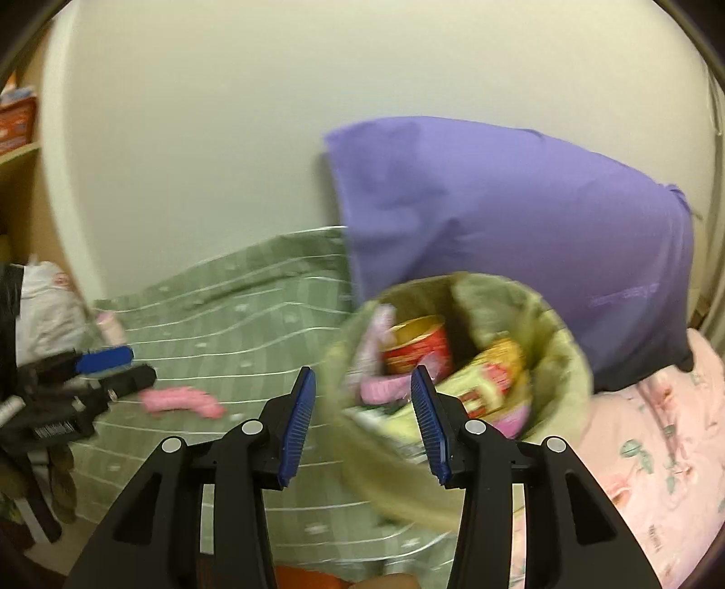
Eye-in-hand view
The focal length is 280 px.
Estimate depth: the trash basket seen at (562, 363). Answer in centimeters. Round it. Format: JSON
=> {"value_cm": 17}
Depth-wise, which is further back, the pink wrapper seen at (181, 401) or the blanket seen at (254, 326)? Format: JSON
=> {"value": "blanket"}
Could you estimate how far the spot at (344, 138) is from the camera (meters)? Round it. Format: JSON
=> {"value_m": 0.34}
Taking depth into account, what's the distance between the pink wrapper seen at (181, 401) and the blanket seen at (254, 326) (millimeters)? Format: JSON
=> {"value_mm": 164}
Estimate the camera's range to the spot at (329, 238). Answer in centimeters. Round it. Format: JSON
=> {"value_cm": 39}
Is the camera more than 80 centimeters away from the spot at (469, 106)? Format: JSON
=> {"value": false}
